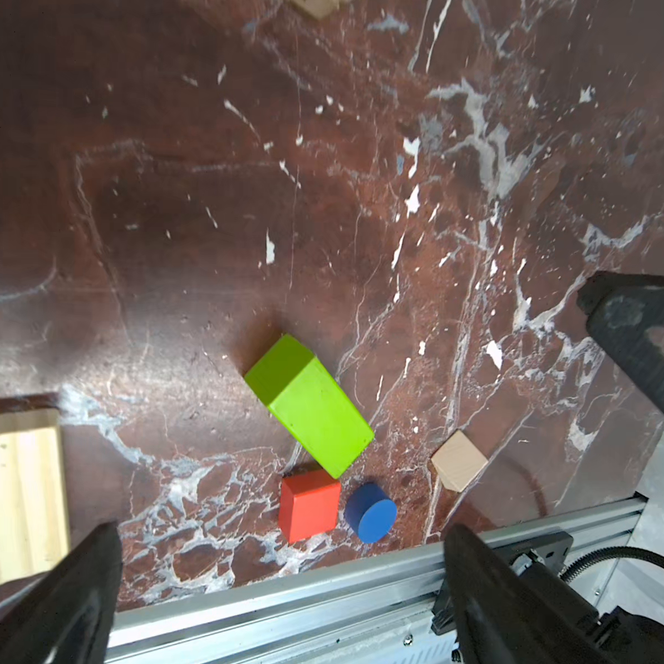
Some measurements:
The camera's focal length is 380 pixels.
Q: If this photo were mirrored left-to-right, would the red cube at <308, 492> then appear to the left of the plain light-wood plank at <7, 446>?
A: yes
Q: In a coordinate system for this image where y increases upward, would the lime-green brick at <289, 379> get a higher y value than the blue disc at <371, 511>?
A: yes
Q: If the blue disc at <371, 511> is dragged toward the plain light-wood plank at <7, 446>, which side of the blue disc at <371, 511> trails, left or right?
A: right
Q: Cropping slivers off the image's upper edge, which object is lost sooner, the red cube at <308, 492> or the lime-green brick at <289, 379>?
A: the lime-green brick
